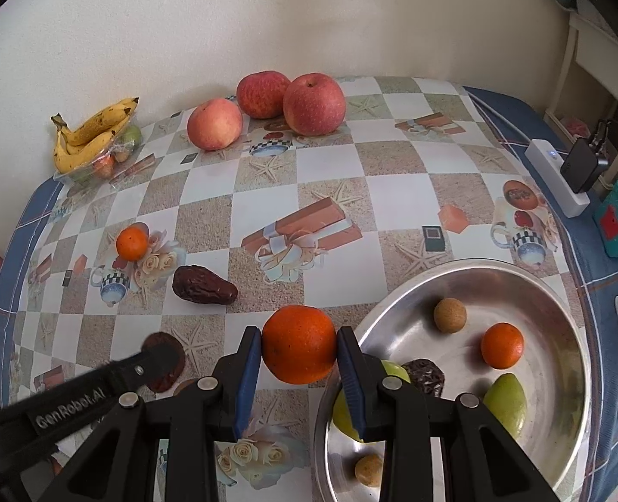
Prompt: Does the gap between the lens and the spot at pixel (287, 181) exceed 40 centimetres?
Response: Nope.

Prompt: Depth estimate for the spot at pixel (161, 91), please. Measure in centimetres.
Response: That's 36.1 centimetres.

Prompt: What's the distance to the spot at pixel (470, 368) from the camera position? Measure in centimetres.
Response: Close to 16.1 centimetres.

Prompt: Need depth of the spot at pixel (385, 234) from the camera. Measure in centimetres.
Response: Estimated at 22.1 centimetres.

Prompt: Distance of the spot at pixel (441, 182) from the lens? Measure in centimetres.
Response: 23.8 centimetres, roughly.

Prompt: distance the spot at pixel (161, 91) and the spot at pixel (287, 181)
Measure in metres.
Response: Approximately 0.344 metres.

